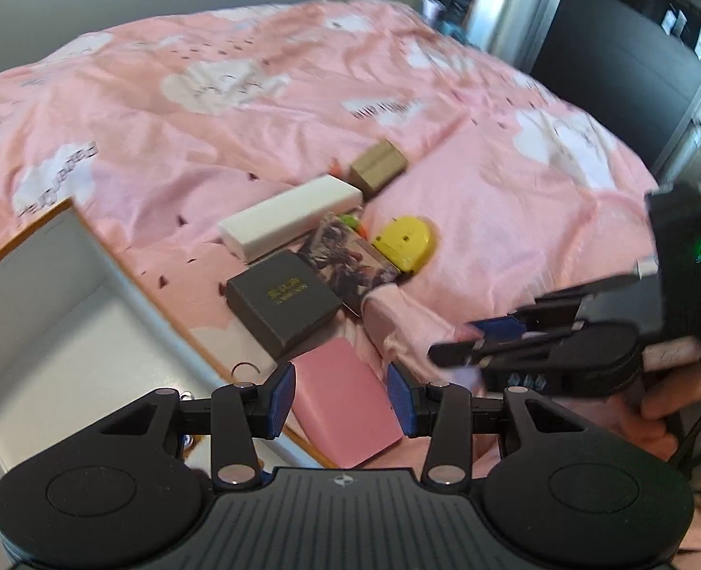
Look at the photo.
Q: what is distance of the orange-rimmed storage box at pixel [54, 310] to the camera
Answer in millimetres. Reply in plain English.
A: Looking through the camera, the orange-rimmed storage box at pixel [54, 310] is about 245 mm away.
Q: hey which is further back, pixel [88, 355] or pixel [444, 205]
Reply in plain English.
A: Given pixel [88, 355] and pixel [444, 205], the farther one from the lens is pixel [444, 205].
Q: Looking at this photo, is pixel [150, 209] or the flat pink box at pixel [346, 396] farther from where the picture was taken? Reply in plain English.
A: From the camera's viewpoint, the farther of pixel [150, 209] and the flat pink box at pixel [346, 396] is pixel [150, 209].
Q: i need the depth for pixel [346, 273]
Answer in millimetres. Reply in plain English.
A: Pixel [346, 273] sits 331 mm from the camera.
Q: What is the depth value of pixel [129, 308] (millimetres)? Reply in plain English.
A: From the viewpoint of this photo, pixel [129, 308] is 281 mm away.
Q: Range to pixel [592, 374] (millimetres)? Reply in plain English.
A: In this image, the depth of pixel [592, 374] is roughly 135 mm.
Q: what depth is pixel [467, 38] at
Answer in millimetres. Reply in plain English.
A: From where the picture was taken, pixel [467, 38] is about 2679 mm away.
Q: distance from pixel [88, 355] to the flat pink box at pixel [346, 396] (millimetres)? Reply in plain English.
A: The segment joining pixel [88, 355] and the flat pink box at pixel [346, 396] has a length of 233 mm.
